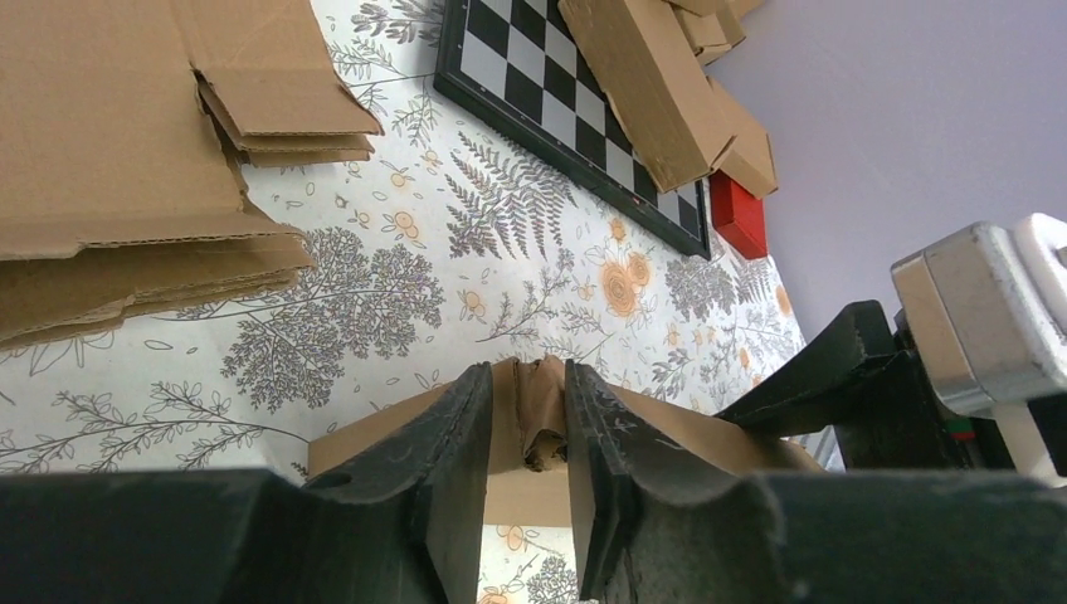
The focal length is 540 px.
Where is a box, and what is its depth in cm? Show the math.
Location: (739, 225)
Edge pixels: (734, 181), (742, 255)
Size in pixels = √((742 − 734)² + (255 − 181)²) = 74 px
True size ≈ 8.4 cm
Distance from the camera = focal length × true size ÷ size in pixels = 540 × 8.4 ÷ 74 = 61.3 cm
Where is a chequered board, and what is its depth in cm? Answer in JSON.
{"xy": [512, 69], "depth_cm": 37.1}
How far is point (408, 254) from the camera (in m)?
0.29
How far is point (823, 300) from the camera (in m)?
0.71
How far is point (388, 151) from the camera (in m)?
0.30
